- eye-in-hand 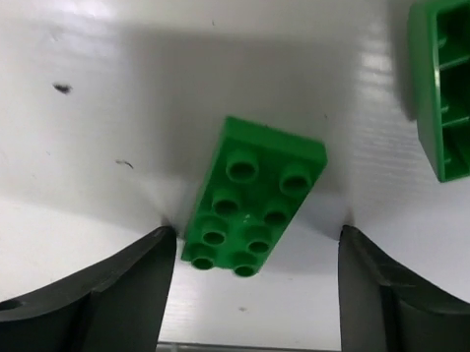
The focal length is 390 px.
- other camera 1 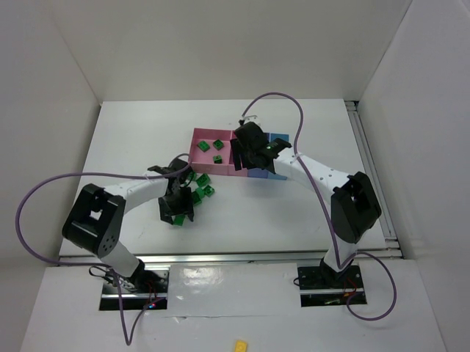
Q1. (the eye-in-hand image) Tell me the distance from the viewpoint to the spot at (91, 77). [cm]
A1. 10.5 centimeters

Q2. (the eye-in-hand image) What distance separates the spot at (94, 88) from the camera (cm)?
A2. 10.8 centimeters

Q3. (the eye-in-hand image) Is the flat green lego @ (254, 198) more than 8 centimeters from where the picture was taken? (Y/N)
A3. Y

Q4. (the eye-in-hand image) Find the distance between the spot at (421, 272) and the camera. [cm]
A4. 16.4 centimeters

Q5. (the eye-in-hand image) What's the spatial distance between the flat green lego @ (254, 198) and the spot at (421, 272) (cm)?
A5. 9.5 centimeters

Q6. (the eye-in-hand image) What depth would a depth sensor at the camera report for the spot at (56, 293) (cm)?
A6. 8.6 centimeters

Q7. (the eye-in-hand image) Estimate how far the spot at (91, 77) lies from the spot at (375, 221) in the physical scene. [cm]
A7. 10.6 centimeters

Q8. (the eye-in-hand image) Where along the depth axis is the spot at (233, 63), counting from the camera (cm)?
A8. 10.1 centimeters

